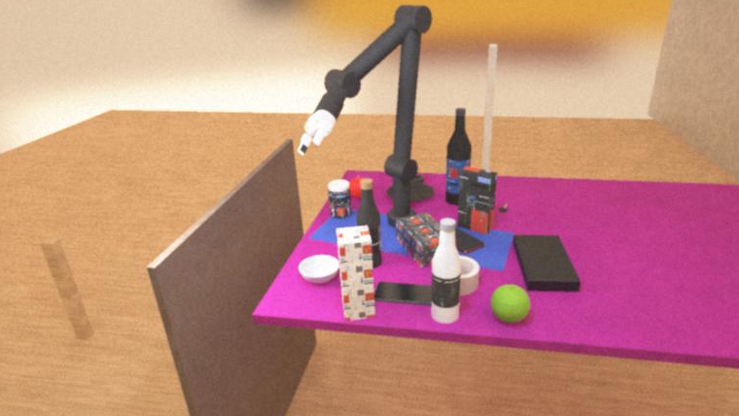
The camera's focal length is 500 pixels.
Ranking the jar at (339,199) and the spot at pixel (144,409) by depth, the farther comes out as the spot at pixel (144,409).
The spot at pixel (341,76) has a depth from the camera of 1.3m.
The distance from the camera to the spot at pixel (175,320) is 1.2m.
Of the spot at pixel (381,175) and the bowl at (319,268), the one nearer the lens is the bowl at (319,268).
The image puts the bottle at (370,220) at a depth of 1.2m.
